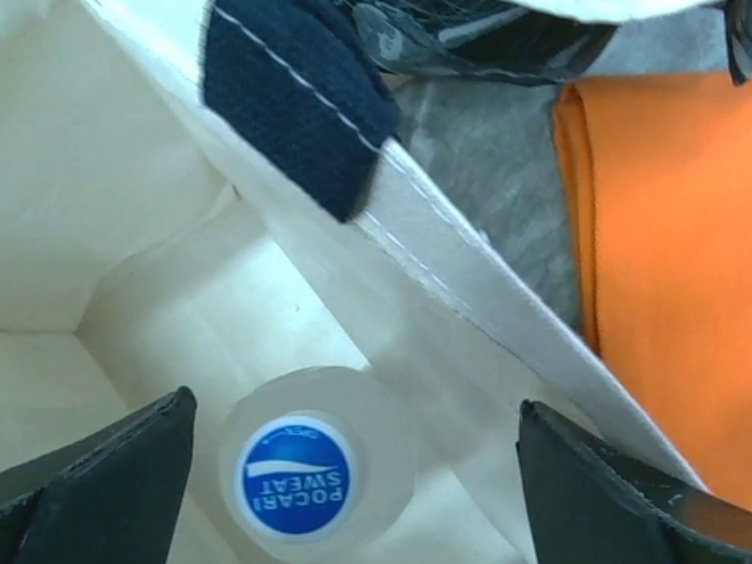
Hey, how wide's the blue cap at (295, 469)? I need it in mm. Digits only.
28
Which one is less deep in the scene, the canvas bag at (90, 252) or the Pocari Sweat bottle at (321, 448)?
Pocari Sweat bottle
I'd like to know which is nearer the camera: the blue cap at (295, 469) or the orange cloth at (730, 209).
blue cap
